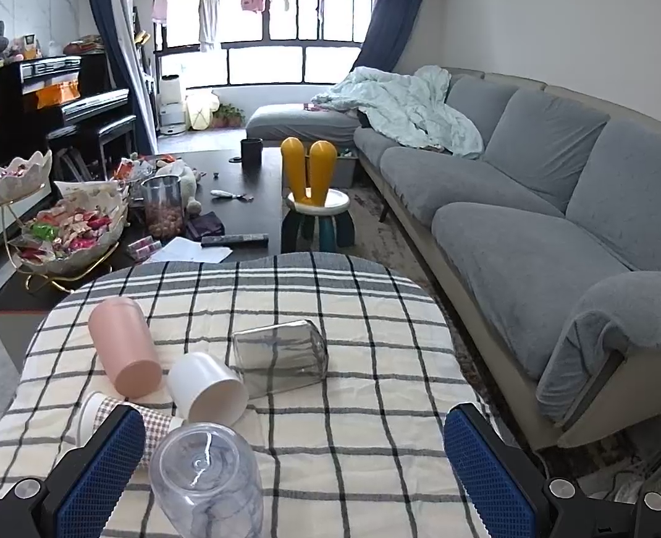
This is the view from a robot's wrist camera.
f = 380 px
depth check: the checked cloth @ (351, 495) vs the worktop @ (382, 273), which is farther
The worktop

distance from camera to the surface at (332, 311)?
20.7 inches

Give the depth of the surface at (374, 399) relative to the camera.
15.7 inches

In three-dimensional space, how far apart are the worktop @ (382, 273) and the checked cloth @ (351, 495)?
14.9 inches

